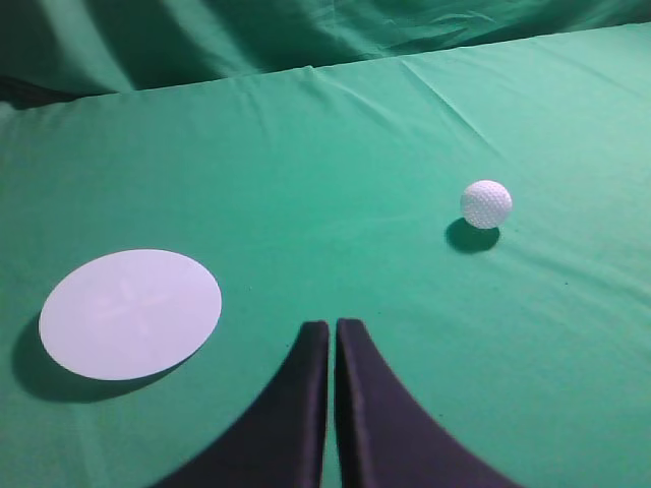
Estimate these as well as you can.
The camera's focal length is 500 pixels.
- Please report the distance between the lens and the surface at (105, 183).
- about 48.7 cm
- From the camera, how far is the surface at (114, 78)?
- about 65.4 cm
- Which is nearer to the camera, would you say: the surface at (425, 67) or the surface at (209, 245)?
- the surface at (209, 245)
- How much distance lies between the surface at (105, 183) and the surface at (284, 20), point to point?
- about 35.1 cm
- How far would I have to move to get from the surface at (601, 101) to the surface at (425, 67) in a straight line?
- about 22.2 cm
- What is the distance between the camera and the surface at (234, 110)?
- about 60.3 cm
